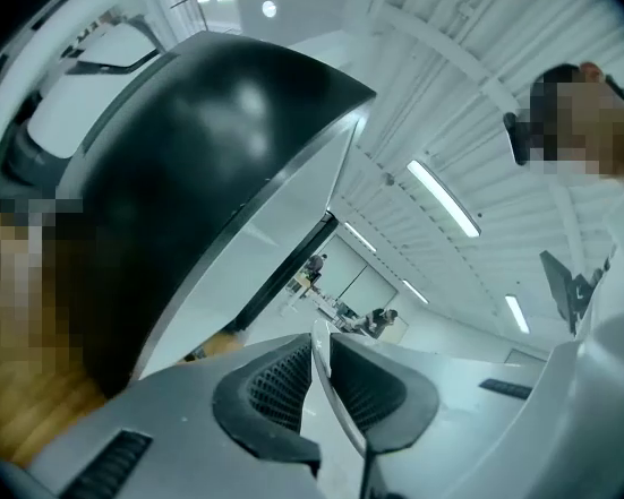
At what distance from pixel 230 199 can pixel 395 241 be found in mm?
5019

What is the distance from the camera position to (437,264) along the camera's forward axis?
11.946 ft

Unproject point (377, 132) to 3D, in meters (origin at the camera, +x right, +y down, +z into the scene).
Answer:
(0.971, -1.771, 2.189)

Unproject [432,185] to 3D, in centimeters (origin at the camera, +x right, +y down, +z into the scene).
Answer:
(146.0, -80.2, 175.2)

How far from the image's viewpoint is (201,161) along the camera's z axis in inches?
4.03

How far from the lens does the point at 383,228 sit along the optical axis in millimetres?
4469

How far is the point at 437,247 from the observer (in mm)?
3162

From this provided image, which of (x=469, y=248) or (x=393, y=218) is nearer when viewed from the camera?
(x=469, y=248)

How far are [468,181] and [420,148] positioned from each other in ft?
2.49

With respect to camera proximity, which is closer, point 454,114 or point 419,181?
point 454,114

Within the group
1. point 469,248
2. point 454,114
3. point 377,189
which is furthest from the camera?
point 377,189

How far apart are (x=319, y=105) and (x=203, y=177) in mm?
108

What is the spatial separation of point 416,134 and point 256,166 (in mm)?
2544

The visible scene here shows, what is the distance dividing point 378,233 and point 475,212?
3.12 meters

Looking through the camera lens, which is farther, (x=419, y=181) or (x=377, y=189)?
(x=377, y=189)

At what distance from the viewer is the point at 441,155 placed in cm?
168.2

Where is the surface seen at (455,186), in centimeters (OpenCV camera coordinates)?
(195.4, -88.3, 182.8)

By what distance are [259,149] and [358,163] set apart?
11.401 ft

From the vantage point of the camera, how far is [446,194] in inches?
65.53

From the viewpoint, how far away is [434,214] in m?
2.59

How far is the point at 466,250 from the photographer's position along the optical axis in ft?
8.26

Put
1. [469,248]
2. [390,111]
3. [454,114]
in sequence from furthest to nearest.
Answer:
[469,248] → [390,111] → [454,114]

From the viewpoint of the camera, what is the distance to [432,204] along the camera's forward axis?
2.46 metres
